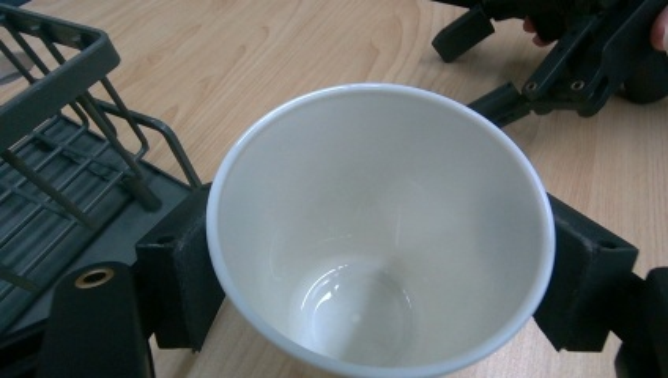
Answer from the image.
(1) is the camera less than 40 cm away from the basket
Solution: Yes.
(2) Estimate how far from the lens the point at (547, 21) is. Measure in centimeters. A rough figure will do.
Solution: 22 cm.
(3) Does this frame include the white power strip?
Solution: No.
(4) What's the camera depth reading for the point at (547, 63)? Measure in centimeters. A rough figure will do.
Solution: 18 cm.
